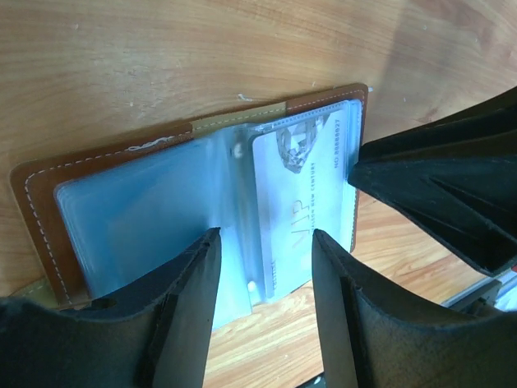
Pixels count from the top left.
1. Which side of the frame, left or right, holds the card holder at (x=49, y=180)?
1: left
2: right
1
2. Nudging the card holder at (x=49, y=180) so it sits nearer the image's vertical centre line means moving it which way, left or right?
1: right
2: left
1
